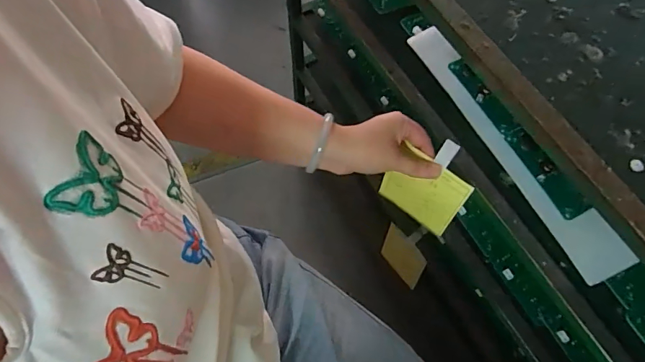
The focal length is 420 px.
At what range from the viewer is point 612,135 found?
1.118 ft

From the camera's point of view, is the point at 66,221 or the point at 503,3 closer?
the point at 66,221

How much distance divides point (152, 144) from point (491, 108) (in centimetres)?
33.8

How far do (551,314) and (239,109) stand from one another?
446mm

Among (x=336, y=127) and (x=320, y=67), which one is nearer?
(x=336, y=127)

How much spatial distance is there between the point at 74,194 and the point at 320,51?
1.981 ft

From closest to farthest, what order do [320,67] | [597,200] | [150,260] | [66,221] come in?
1. [66,221]
2. [150,260]
3. [597,200]
4. [320,67]

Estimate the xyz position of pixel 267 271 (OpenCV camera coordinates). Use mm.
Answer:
(-62, 102, 470)

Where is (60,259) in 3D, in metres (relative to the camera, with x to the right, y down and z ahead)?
(-0.119, 0.036, 0.191)

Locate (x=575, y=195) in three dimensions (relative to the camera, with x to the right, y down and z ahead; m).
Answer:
(0.236, 0.013, 0.391)

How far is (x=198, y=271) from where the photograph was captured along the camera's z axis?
260mm

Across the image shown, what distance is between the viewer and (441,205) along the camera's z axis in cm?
48.0

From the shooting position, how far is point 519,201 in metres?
0.460

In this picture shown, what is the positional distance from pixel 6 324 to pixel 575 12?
490 mm

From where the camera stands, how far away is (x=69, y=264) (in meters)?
0.194

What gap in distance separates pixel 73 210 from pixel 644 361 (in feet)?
1.628

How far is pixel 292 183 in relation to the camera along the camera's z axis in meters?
1.121

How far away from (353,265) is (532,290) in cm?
55.5

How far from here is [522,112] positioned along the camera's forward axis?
1.148 feet

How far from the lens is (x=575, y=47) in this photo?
14.94 inches

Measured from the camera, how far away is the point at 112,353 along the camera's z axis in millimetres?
209

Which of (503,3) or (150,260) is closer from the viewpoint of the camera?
(150,260)

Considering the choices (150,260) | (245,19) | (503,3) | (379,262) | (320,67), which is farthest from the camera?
(245,19)
